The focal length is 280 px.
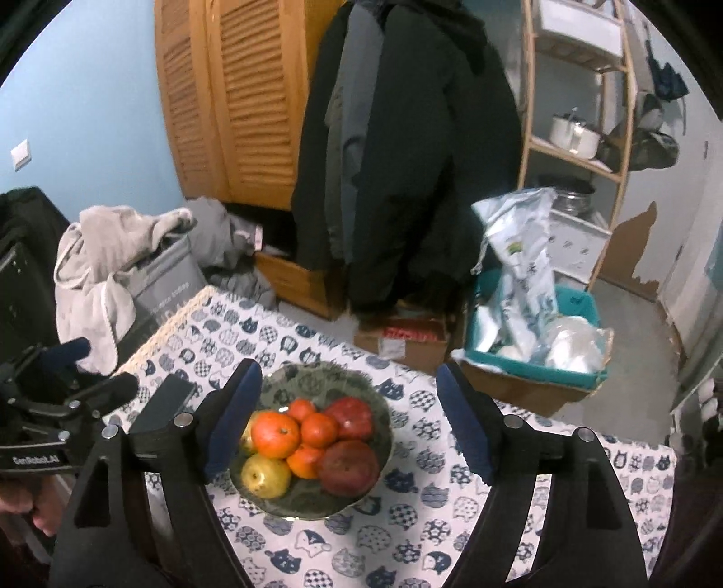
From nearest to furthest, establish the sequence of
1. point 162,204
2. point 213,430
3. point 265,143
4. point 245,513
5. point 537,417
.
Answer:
point 213,430, point 245,513, point 537,417, point 265,143, point 162,204

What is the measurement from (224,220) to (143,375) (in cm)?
56.5

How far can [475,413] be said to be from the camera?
0.253ft

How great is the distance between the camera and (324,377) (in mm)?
450

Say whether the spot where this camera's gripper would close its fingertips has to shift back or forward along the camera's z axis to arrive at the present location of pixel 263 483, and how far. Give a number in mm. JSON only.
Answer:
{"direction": "forward", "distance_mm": 131}

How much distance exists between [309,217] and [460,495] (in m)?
0.639

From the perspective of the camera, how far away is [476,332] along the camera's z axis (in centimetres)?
51.3

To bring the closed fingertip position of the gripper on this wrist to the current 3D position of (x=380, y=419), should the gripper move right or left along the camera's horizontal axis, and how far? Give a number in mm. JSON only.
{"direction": "right", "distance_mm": 41}

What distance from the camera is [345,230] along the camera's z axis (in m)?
0.608

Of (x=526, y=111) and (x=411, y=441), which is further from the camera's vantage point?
(x=526, y=111)

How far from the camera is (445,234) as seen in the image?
590mm

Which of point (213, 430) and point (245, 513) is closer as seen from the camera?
point (213, 430)

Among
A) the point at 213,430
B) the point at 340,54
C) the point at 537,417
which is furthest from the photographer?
the point at 340,54

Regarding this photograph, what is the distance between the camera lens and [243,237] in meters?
0.895

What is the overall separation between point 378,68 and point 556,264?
63.8 centimetres

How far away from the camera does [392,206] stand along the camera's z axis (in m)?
0.501

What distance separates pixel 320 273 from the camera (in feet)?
2.908

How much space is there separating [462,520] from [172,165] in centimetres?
144.7

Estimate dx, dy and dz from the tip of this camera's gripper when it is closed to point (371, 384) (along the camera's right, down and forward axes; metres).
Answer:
(0.033, 0.108, 0.295)

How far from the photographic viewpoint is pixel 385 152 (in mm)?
465

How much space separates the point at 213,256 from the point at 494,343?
82.1cm

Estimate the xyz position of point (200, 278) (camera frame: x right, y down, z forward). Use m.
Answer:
(-0.387, -0.036, 0.655)

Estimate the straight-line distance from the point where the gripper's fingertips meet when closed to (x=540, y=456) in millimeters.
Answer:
92

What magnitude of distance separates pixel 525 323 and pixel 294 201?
612mm

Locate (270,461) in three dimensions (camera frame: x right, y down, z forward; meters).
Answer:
(-0.097, 0.206, 0.288)

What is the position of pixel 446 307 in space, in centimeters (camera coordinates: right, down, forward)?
(30.3, 4.7, 83.8)

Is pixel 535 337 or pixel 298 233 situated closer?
pixel 535 337
